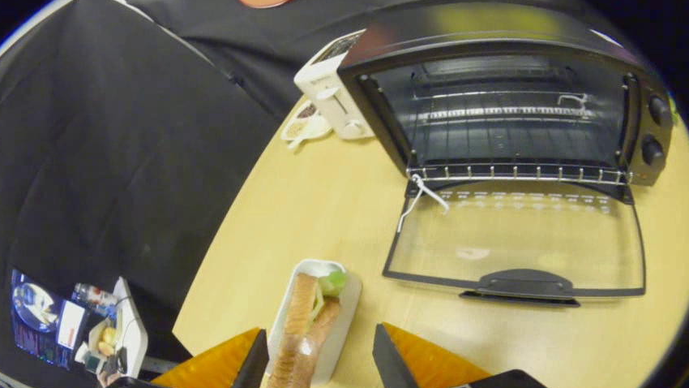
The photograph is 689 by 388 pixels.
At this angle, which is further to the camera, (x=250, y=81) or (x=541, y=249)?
(x=250, y=81)

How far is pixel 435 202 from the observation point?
31.8cm

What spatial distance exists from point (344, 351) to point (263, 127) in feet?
3.04

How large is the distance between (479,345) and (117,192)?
108.3 centimetres

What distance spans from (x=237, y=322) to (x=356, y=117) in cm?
41.0

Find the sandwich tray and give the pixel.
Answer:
[313, 326]

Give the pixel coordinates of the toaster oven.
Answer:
(507, 107)

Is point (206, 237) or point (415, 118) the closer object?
point (415, 118)

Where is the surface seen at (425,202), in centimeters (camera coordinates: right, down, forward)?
(10.3, 1.0, 32.4)

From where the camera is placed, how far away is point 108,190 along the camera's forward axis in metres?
0.67

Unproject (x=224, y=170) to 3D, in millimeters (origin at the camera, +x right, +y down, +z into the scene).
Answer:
(-449, -113, 933)

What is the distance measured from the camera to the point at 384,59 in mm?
184

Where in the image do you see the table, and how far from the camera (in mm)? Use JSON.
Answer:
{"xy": [524, 353], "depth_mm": 155}

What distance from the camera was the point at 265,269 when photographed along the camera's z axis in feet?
1.26

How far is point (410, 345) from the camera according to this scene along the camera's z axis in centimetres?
10.3

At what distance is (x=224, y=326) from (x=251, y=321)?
6.9 cm

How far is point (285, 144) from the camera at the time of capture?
64.4cm

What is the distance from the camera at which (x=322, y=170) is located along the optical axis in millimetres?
485

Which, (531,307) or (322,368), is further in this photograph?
(322,368)

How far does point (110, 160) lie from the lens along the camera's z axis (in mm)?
656
